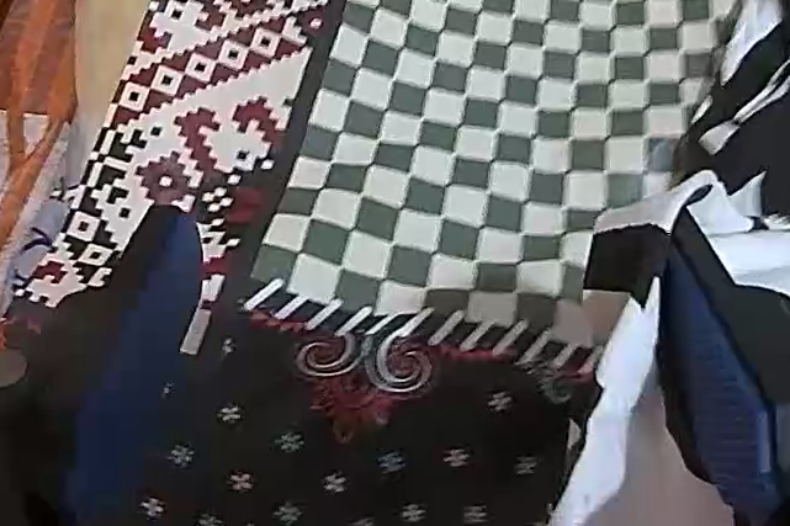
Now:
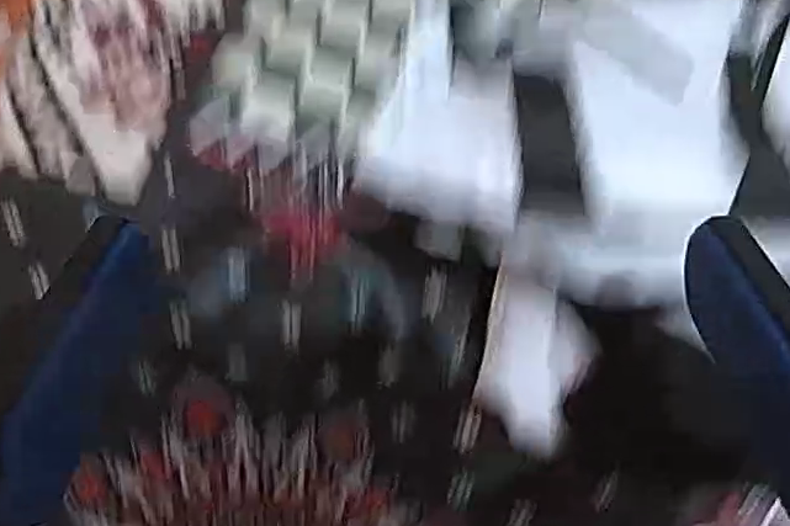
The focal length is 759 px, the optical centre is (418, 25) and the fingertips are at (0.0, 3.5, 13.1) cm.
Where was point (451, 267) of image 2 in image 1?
[476, 437]
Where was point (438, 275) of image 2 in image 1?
[462, 443]
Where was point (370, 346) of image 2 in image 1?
[399, 500]
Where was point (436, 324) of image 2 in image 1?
[457, 482]
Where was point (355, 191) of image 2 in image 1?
[395, 359]
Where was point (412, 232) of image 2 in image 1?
[444, 401]
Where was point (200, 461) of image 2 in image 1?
out of view
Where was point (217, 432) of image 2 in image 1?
out of view
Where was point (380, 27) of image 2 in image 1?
[418, 191]
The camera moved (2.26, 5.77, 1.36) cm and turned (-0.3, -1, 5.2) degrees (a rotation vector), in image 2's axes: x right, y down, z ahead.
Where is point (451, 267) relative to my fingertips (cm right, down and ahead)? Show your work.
Match in image 1: (476, 437)
Lens distortion: too large to triangulate
Estimated depth ≈ 19.3 cm
Right of the camera ≈ 0.9 cm
Down from the camera ≈ 6.4 cm
Offset = (right, down, depth) - fingertips = (0.9, 6.4, 19.3) - (0.0, 3.5, 13.1) = (0.9, 2.9, 6.2) cm
Between the fingers? no
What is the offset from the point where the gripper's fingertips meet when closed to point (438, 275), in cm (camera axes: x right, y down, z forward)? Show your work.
Match in image 1: (462, 443)
Lens distortion: too large to triangulate
Estimated depth ≈ 19.1 cm
Right of the camera ≈ 0.5 cm
Down from the camera ≈ 6.5 cm
Offset = (right, down, depth) - fingertips = (0.5, 6.5, 19.1) - (0.0, 3.5, 13.1) = (0.5, 3.0, 6.0) cm
Between the fingers? no
